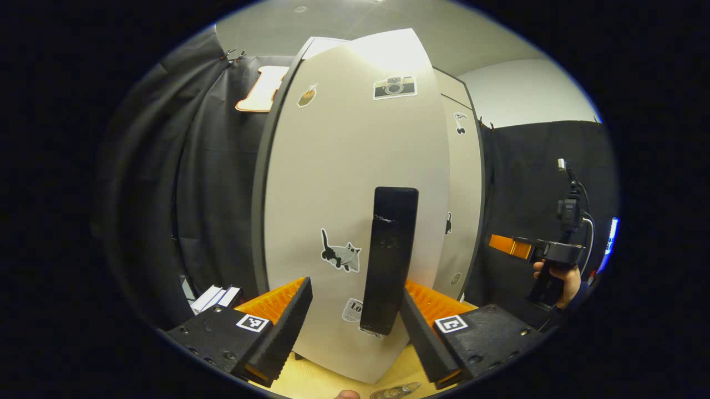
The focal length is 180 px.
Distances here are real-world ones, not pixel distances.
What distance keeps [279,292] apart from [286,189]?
143 mm

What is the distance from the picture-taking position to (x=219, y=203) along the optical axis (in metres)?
0.46

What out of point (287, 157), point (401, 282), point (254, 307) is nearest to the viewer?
point (254, 307)

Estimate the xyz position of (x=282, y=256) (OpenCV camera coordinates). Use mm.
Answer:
(-97, 81, 215)

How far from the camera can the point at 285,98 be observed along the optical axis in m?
0.23

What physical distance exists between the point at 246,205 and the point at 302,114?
0.44 metres

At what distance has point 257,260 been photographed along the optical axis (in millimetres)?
233

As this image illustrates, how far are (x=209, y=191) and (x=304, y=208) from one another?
48.6cm

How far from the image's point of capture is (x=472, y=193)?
366 mm

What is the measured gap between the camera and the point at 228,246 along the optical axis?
0.49 meters

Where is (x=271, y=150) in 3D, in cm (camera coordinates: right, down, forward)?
(-12.3, -8.9, 23.2)

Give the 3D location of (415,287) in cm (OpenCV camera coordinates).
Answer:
(4.5, 7.2, 11.3)

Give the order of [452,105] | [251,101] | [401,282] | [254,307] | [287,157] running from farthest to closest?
[251,101], [452,105], [287,157], [401,282], [254,307]

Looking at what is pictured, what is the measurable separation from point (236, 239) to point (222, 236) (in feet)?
0.18

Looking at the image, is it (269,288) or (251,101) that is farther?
(251,101)

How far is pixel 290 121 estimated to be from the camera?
0.21 metres

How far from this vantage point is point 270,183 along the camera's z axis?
228 millimetres

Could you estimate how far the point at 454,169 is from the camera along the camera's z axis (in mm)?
346

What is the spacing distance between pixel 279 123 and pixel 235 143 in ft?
1.23

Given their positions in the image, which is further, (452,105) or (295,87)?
(452,105)

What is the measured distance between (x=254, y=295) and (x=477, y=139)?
0.99 meters

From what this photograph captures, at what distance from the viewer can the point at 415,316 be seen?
76 millimetres
